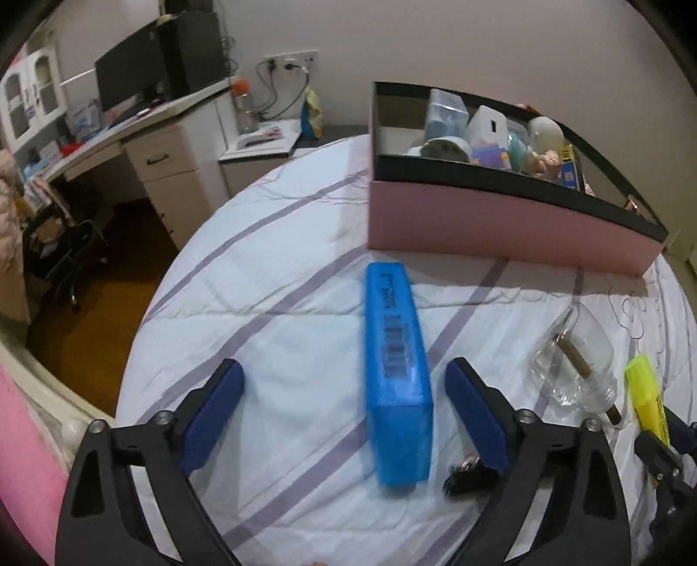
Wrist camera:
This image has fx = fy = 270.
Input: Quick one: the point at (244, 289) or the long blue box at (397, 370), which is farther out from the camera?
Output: The point at (244, 289).
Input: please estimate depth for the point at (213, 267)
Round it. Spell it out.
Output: Fifteen centimetres.
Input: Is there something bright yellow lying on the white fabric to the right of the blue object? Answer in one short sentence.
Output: Yes, there is a bright yellow item on the right.
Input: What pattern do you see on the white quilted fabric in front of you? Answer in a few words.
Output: Greyish-purple stripes
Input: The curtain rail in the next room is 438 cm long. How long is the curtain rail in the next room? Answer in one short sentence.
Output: The curtain rail is 438 cm long.
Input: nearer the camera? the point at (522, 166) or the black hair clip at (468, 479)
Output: The black hair clip at (468, 479).
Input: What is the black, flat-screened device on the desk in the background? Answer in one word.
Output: Monitor
